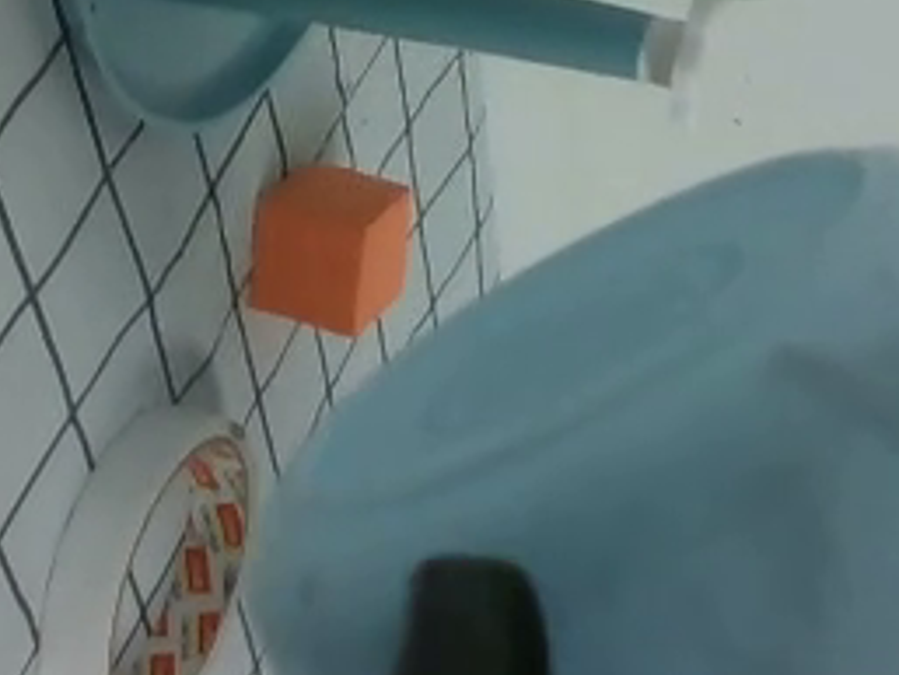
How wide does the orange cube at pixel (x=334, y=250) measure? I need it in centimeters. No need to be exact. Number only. 5
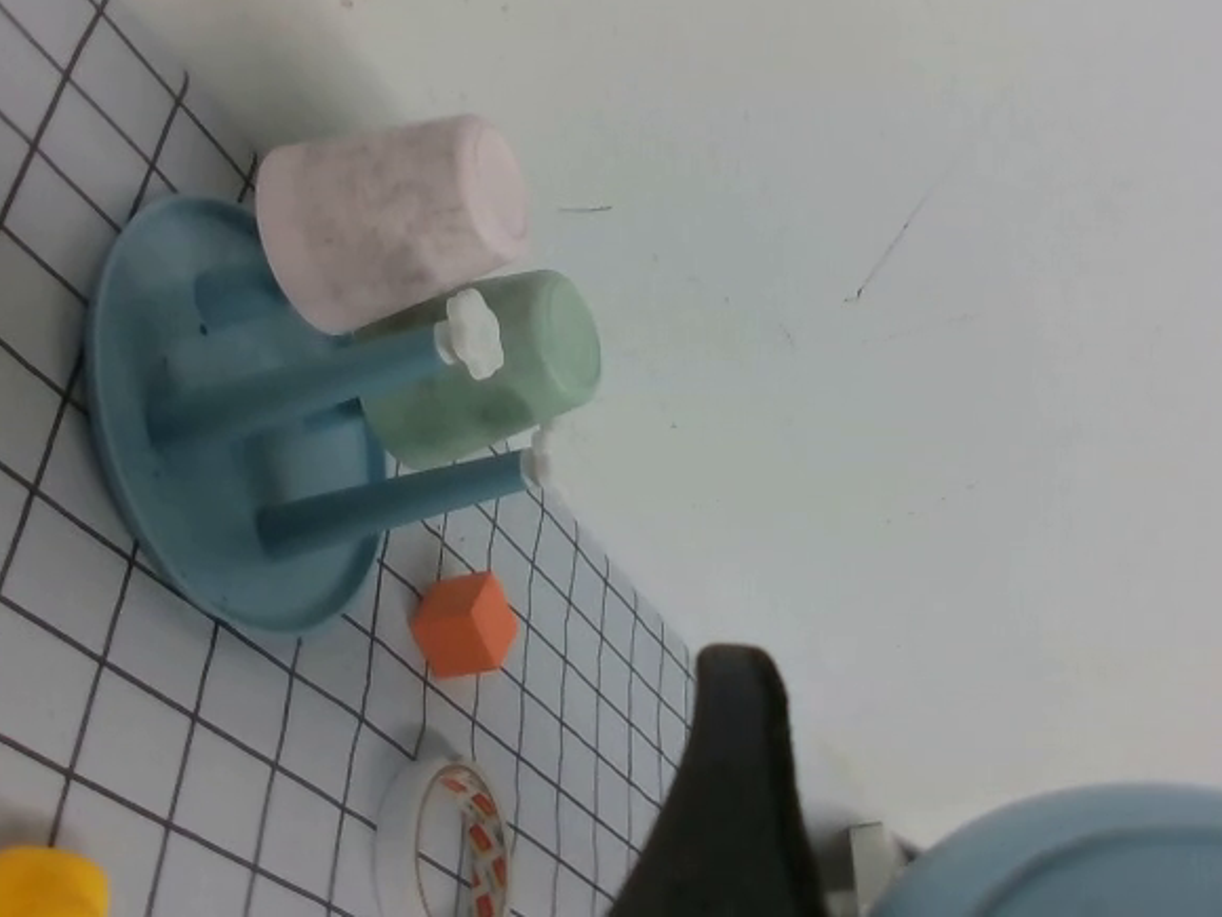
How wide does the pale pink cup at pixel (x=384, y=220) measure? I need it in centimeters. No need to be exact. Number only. 7
